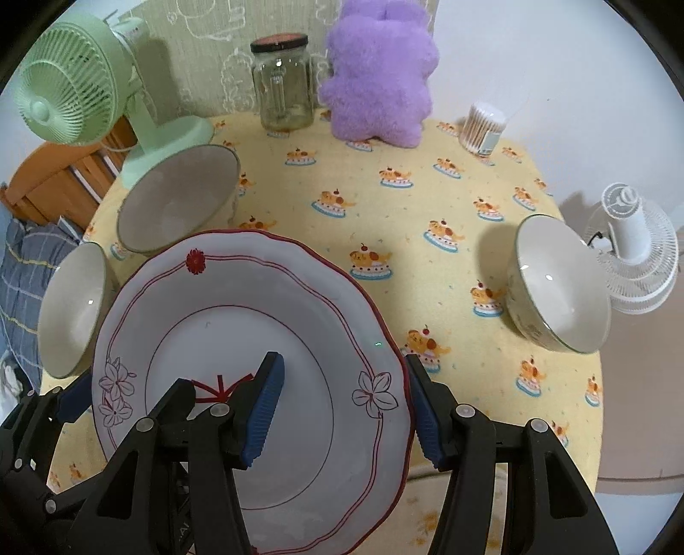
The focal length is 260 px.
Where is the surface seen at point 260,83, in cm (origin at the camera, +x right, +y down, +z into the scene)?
(-9.8, -25.7, 23.7)

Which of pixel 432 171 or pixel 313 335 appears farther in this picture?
pixel 432 171

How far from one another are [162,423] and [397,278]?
201 millimetres

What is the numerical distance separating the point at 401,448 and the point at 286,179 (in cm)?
27.6

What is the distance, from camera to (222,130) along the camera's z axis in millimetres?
322

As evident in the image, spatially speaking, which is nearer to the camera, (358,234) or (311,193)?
(358,234)

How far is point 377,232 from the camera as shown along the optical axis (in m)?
0.244

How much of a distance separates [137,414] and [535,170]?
0.561 meters

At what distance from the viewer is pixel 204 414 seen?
0.233ft

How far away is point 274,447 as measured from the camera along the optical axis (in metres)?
0.116

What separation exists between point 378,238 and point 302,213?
0.079 m

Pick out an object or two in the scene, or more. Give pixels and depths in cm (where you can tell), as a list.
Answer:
- small white fan [637,248]
- cotton-swab tub [485,128]: 26.8 cm

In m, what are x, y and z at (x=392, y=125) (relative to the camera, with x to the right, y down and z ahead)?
(0.063, -0.201, 0.267)

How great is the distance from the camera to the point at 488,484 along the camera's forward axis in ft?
0.145

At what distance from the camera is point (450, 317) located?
0.211 meters

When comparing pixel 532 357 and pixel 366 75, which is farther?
pixel 366 75

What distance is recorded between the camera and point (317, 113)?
0.338 meters

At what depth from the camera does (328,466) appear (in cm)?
10.4
